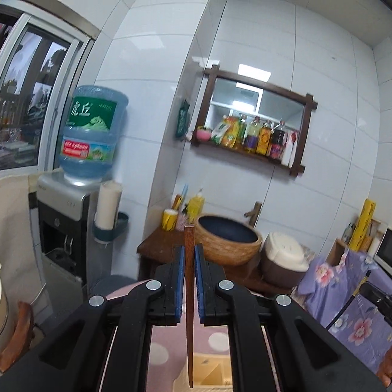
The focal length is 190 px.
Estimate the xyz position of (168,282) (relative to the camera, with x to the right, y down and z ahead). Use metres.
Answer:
(-0.013, 0.042, 0.081)

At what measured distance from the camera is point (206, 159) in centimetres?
117.0

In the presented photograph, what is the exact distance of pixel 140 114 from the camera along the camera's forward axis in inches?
30.52

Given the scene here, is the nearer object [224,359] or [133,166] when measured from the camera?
[224,359]

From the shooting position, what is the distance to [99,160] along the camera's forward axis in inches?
26.17

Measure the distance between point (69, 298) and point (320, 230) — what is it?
1.682 m

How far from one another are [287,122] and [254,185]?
1.592 ft

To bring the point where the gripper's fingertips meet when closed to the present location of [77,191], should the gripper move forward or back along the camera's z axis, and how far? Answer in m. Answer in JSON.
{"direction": "forward", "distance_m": 0.462}

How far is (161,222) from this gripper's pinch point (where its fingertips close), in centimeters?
101.8

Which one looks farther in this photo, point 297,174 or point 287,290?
point 297,174

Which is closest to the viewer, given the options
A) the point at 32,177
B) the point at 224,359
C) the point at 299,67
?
the point at 224,359

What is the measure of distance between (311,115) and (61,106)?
1489mm

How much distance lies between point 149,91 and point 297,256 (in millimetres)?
1005

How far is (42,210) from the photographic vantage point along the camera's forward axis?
2.060ft

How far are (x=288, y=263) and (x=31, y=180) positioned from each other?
121.0 centimetres

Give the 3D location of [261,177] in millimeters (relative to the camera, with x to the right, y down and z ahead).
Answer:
(422, -124, 1129)

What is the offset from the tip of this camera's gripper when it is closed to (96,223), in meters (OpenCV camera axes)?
(-0.392, 0.070, 0.529)

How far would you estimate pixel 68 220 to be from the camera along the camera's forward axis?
1.985ft

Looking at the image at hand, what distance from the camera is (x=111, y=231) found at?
684 mm

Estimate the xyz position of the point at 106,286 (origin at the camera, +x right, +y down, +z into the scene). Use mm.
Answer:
(-477, 487, 828)

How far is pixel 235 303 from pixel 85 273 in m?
0.874

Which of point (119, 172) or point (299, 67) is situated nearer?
point (119, 172)

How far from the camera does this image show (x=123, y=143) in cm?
81.3

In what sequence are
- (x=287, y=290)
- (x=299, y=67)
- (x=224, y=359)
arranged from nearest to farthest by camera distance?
(x=224, y=359) < (x=287, y=290) < (x=299, y=67)

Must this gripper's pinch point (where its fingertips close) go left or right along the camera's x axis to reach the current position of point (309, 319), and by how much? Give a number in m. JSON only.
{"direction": "right", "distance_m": 0.048}

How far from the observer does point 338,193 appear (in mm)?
1044

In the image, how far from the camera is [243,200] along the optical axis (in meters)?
1.173
